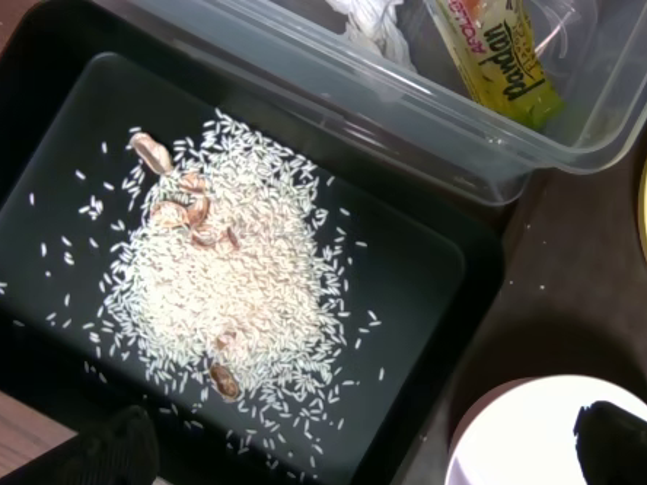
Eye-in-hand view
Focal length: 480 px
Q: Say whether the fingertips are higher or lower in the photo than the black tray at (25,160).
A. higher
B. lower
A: B
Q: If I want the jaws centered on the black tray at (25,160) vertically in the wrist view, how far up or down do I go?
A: 0.8 cm up.
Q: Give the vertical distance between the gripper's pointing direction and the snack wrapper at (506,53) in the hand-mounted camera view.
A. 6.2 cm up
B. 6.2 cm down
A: A
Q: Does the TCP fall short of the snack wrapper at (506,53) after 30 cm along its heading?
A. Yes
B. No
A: B
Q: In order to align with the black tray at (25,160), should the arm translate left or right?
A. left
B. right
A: A
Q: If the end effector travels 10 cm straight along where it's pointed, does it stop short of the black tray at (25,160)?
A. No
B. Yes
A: B
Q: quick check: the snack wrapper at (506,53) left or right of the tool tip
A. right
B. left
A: A
